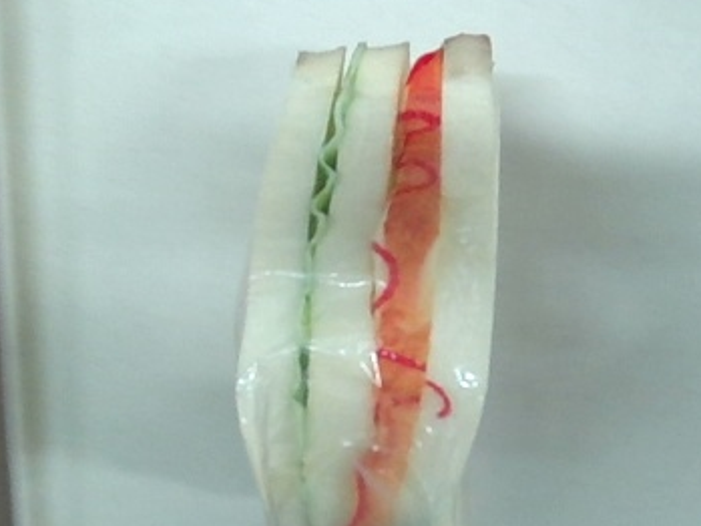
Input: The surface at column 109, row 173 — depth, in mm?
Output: 252 millimeters
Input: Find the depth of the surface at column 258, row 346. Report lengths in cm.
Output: 13.4 centimeters
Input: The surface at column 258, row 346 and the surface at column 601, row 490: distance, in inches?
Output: 7.1 inches
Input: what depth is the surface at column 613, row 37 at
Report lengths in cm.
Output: 22.1 centimeters
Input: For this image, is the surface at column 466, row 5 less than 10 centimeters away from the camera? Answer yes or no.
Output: no
